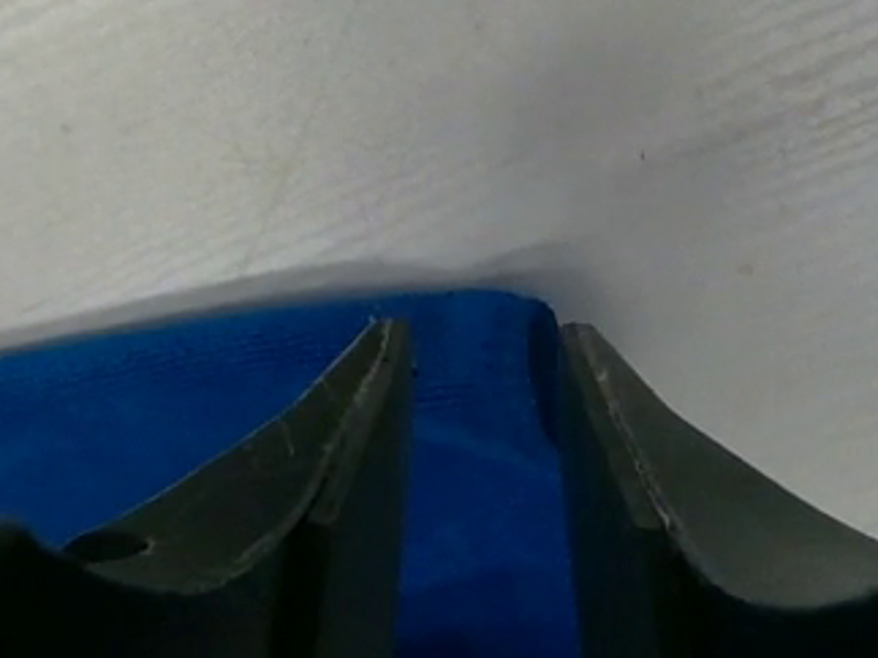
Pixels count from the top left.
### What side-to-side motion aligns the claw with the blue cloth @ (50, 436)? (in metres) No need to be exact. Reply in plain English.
The side-to-side move that centers the gripper on the blue cloth @ (50, 436) is 0.09 metres left.

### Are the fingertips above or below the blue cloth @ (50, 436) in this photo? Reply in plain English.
In the photo, the fingertips are above the blue cloth @ (50, 436).

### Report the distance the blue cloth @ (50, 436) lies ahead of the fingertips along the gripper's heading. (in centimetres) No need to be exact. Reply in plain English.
Ignoring sideways offset, the blue cloth @ (50, 436) is ahead of the fingertips along the approach axis by 2 centimetres.

